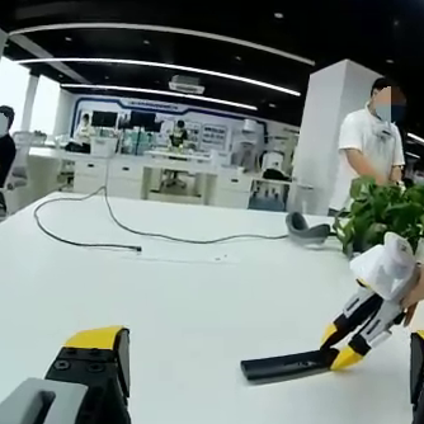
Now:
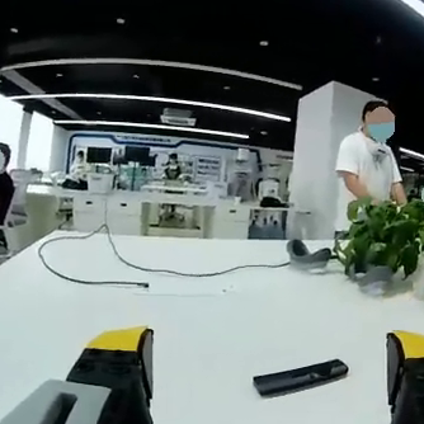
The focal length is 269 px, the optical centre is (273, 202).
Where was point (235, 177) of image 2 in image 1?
[240, 147]
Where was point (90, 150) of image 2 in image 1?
[96, 114]
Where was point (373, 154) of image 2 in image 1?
[378, 134]
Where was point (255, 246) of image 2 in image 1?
[254, 217]
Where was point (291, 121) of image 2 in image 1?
[300, 96]
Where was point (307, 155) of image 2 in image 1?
[314, 131]
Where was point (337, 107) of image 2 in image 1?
[348, 85]
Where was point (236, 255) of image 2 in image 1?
[234, 224]
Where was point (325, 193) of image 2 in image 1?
[329, 170]
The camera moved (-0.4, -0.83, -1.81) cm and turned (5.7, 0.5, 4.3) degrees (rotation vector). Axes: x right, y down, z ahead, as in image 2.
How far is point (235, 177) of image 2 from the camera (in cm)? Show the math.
Same point in image 1: (240, 147)
Lens distortion: small
Without the rotation = (240, 147) rotated by (-5.7, -0.5, -4.3) degrees = (235, 177)
Shift in x = 235 - 235 = 0 px, too small to triangulate
Depth ≈ 349.3 cm
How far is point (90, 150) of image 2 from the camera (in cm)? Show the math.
Same point in image 1: (96, 114)
Lens distortion: too large to triangulate
Depth ≈ 416.4 cm
